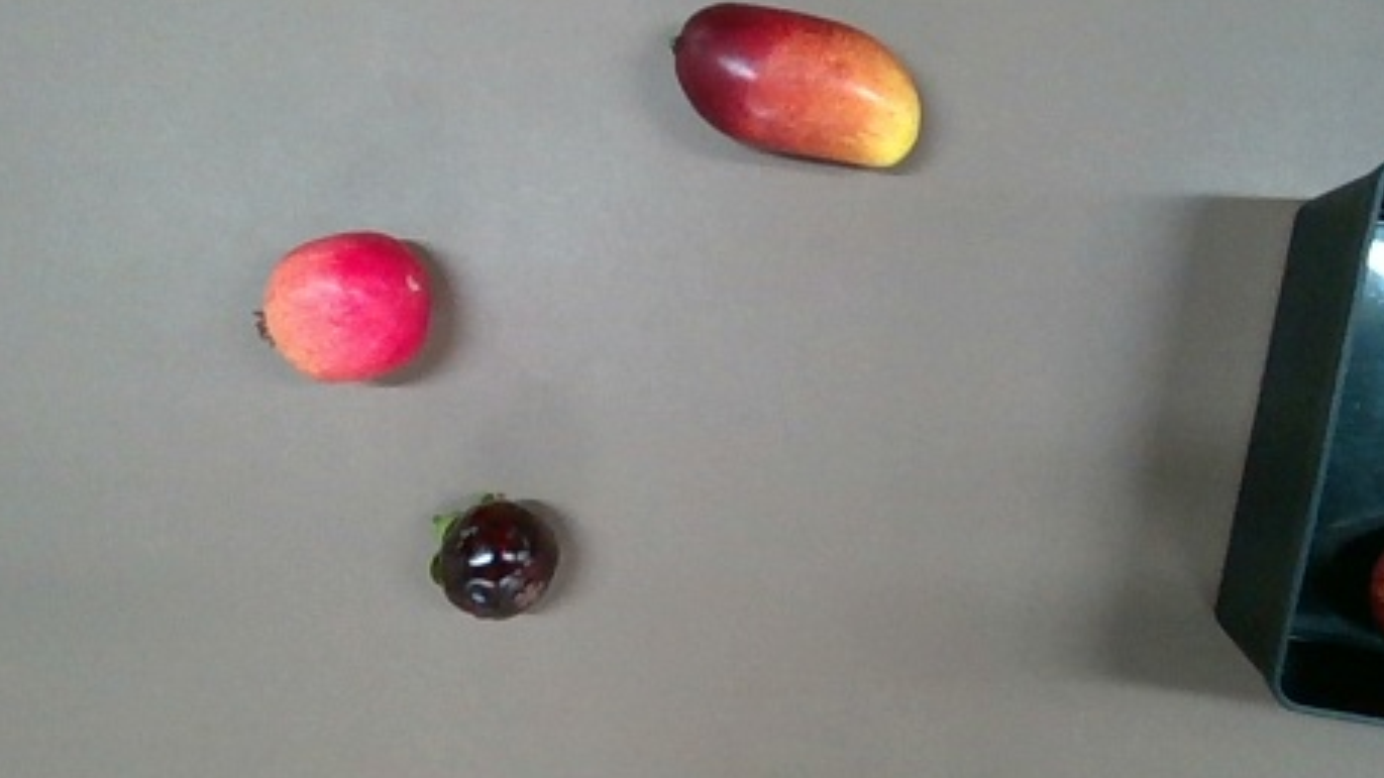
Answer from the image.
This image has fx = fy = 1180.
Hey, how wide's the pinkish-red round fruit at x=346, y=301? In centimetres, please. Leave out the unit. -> 7.8
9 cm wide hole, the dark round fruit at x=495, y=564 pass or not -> yes
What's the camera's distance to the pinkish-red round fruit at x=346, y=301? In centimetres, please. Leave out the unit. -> 55.4
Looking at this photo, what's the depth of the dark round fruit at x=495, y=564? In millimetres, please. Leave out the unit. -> 581
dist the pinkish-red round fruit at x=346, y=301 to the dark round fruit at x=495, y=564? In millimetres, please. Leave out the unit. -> 146
